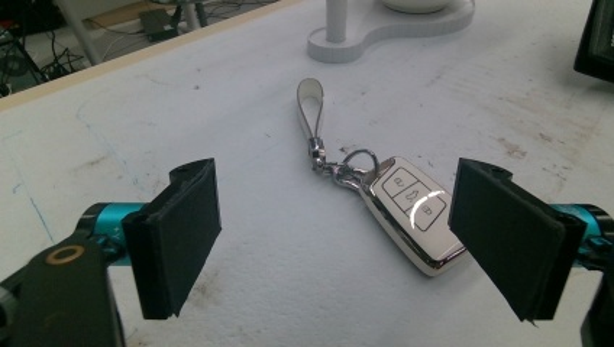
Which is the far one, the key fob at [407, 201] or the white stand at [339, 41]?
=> The white stand.
